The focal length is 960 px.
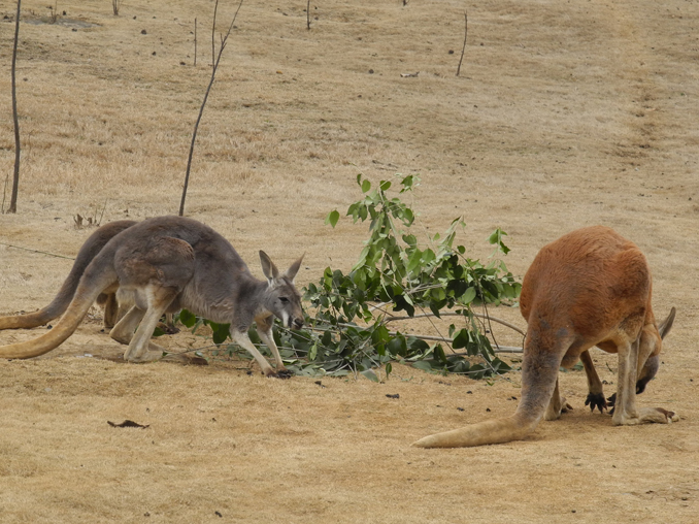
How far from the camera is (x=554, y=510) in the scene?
395 cm

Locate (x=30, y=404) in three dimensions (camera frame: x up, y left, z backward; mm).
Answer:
(-765, 1709, -5041)

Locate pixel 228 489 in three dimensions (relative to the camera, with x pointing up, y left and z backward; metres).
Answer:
(-0.96, 0.51, -3.99)

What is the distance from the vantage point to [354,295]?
7.00m

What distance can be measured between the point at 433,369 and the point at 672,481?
2488 mm

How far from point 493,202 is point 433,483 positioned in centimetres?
1121

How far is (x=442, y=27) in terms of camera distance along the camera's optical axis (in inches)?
1017

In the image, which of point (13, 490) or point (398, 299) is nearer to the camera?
point (13, 490)

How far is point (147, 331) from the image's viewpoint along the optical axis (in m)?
6.08

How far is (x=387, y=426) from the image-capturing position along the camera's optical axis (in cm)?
528

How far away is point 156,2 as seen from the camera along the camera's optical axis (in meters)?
25.2

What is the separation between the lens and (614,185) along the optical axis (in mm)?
16875

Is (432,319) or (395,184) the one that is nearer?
(432,319)

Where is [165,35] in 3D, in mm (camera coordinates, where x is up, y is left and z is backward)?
(5388, 4383, -22679)

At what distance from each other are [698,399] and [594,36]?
21.9 m

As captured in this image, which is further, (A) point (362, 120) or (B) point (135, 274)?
(A) point (362, 120)

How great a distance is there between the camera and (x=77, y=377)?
5544 mm

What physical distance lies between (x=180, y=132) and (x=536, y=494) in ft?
46.1

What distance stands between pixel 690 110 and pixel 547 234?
10705 mm

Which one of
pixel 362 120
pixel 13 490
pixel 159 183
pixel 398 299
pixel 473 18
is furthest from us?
pixel 473 18

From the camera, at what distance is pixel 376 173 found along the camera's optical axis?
16405mm

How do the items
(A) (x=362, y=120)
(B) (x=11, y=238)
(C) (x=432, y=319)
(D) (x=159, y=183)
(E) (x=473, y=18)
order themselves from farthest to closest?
(E) (x=473, y=18) > (A) (x=362, y=120) > (D) (x=159, y=183) > (B) (x=11, y=238) > (C) (x=432, y=319)

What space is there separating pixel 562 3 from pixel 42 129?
17.7m
